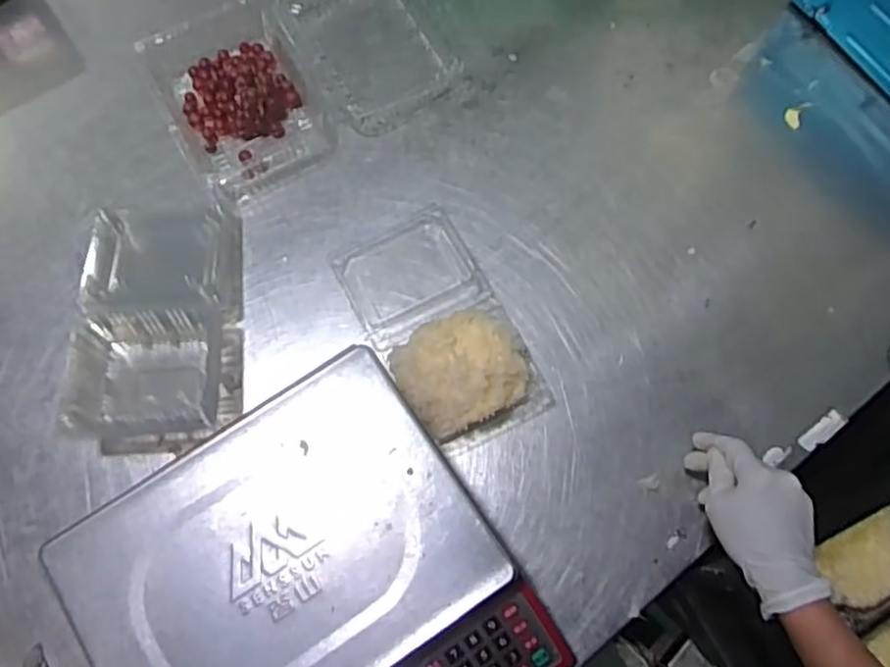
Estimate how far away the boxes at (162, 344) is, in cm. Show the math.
Opposite edges: (151, 210), (151, 452)
Real size ≈ 22.8 cm
Apparent size = 452 − 210 = 242 px
Focal length ≈ 710 px
Depth = focal length × real size / apparent size = 710 × 22.8 / 242 = 66.9 cm
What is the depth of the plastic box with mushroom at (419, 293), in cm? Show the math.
Opposite edges: (381, 235), (499, 434)
Real size ≈ 22.0 cm
Apparent size = √((499 − 381)² + (434 − 235)²) = 231 px
Depth = focal length × real size / apparent size = 710 × 22.0 / 231 = 67.6 cm
